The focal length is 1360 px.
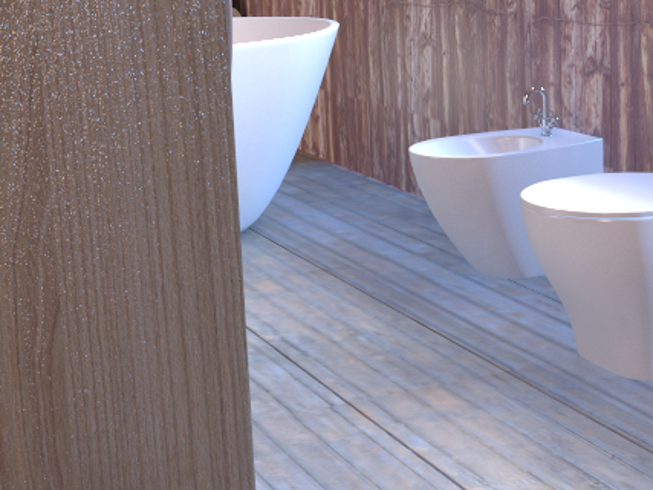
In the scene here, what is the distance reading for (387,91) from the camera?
16.4 feet

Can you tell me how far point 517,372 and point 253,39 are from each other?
7.08 feet

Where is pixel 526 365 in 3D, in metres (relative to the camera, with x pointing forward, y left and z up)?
(3.14, -0.45, -0.27)

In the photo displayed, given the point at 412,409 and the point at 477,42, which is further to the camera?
the point at 477,42

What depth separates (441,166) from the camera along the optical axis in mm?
3643

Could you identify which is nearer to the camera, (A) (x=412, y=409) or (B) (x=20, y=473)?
(B) (x=20, y=473)

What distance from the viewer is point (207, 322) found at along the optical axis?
104cm

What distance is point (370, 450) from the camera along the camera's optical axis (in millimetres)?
2699

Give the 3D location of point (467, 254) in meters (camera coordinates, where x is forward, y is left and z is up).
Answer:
(3.82, -0.39, -0.03)

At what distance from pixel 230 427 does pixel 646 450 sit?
5.71 feet

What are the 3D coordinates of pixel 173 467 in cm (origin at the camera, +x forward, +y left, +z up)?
(106, 12, -17)

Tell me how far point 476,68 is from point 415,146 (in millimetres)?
678

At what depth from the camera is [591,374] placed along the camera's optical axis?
10.0 feet

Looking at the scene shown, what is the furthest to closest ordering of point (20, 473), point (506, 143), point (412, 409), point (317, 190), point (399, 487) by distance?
point (317, 190) > point (506, 143) > point (412, 409) > point (399, 487) > point (20, 473)

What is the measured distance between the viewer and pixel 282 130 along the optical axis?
4.22 meters

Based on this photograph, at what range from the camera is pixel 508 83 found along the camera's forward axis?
13.8ft

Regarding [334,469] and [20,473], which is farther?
[334,469]

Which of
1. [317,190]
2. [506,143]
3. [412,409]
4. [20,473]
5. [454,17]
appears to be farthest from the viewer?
[317,190]

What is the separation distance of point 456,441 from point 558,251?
0.49m

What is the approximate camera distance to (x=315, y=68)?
426cm

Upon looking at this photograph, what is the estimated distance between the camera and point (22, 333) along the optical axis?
0.99 metres

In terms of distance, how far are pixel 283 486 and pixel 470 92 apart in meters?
2.17

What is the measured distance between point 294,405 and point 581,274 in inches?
26.5
